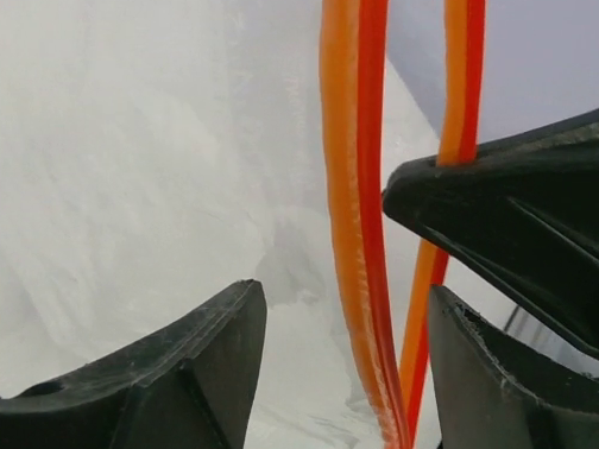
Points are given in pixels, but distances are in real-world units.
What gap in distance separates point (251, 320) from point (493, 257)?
0.073m

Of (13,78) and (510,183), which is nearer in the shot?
(510,183)

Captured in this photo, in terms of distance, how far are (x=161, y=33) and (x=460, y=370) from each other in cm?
44.1

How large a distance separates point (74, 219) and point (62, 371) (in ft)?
0.320

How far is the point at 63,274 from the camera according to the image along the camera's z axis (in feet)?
1.098

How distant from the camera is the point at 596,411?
0.057 metres

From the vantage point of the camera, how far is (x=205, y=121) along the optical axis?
45.4 centimetres

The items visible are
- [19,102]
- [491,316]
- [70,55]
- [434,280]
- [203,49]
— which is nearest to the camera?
[434,280]

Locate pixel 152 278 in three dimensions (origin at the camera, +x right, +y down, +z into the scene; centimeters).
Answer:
(-10.0, 3.8, 36.8)

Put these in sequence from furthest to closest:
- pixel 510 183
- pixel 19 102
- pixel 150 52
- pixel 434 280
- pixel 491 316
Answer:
pixel 491 316 → pixel 150 52 → pixel 19 102 → pixel 434 280 → pixel 510 183

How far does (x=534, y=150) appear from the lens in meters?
0.138

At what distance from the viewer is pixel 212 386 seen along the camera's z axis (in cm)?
10.4

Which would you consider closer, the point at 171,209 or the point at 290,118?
the point at 171,209

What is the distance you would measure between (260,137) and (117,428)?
1.429 ft

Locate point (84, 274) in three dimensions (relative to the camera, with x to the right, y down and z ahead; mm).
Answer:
(-134, 32, 342)

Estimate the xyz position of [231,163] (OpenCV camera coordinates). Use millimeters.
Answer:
(-57, -52, 453)

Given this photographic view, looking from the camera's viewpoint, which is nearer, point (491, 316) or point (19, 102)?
point (19, 102)

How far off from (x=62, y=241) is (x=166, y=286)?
7.2 cm

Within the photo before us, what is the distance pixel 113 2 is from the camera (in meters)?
0.444

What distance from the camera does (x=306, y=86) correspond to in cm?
56.0

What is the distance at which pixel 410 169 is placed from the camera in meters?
0.153

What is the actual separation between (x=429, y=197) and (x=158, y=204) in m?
0.284

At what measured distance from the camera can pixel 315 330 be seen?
0.437 m
